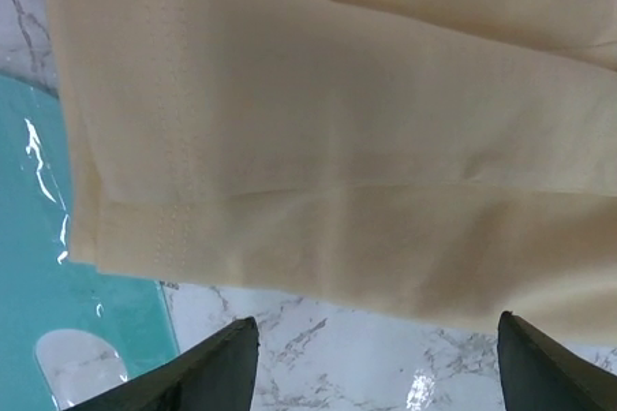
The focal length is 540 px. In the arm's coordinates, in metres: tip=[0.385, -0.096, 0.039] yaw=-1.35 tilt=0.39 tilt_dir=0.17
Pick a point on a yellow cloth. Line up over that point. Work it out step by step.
Yellow cloth: pixel (453, 131)
Where the gripper would land: (374, 288)
Offset right in the image: about 0.019 m
Offset up in the image: about 0.053 m
Image right, in the arm's axes = (cos(yaw), sin(yaw)) = (cos(-1.35), sin(-1.35)) = (0.219, -0.976)
Image up, in the arm's axes = (-sin(yaw), cos(yaw)) = (0.976, 0.219)
Move = offset right * image right + offset up * image up = 0.019 * (0.219, -0.976) + 0.053 * (0.976, 0.219) = (0.056, -0.007) m
Goal = tip + move = (0.385, -0.096) + (0.056, -0.007) = (0.441, -0.103) m
Length of the move = sqrt(0.056^2 + (-0.007)^2) = 0.056 m
Already lined up (within 0.02 m)? 0.056 >= 0.02, so no
